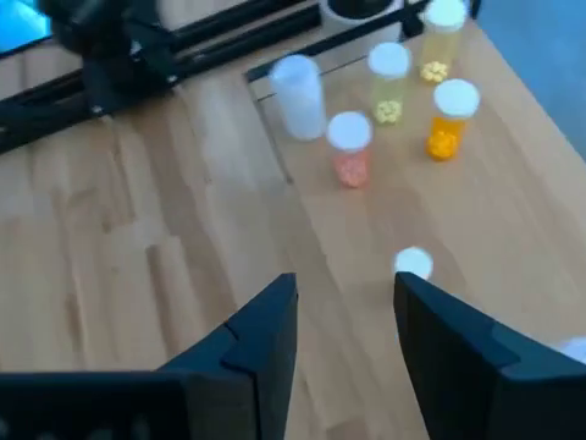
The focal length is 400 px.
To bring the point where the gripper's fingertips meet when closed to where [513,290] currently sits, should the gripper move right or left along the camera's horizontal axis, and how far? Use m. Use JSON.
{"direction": "right", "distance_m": 0.127}

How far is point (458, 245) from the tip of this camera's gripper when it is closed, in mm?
185

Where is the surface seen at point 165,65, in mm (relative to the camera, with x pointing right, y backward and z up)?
(-169, -532, 205)

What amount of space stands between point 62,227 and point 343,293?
40.0cm

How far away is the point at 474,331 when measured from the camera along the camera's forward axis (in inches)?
2.70

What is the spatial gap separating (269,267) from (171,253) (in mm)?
118

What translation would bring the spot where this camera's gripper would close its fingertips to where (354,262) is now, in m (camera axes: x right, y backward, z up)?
(0.027, -0.164, -0.011)

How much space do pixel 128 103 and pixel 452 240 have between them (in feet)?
1.506

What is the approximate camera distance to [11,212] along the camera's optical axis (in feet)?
1.726

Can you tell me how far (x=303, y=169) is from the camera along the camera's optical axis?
0.306m

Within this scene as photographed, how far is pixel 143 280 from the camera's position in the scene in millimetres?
459

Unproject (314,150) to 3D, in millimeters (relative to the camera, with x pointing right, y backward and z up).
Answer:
(17, -310, 54)

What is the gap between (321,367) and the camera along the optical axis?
1.287ft

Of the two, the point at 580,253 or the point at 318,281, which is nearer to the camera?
the point at 580,253

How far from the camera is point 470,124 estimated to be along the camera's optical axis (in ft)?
0.976

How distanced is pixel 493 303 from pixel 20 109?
59.5 cm

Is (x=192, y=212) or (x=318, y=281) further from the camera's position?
(x=192, y=212)

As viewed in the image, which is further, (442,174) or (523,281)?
(442,174)

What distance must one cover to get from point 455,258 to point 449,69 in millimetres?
160

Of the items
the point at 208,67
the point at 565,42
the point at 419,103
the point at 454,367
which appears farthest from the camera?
the point at 565,42

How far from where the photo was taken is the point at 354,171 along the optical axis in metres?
0.276

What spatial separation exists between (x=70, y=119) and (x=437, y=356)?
1.982 ft

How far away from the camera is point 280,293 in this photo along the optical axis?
3.56 inches

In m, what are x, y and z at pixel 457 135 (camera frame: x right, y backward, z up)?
(0.110, -0.259, 0.057)

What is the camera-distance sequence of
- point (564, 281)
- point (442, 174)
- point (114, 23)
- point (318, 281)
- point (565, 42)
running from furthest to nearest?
point (565, 42)
point (114, 23)
point (318, 281)
point (442, 174)
point (564, 281)

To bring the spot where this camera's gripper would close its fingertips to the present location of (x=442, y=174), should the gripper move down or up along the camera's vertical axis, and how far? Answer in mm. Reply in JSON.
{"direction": "up", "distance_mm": 53}

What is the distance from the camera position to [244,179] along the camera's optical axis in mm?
484
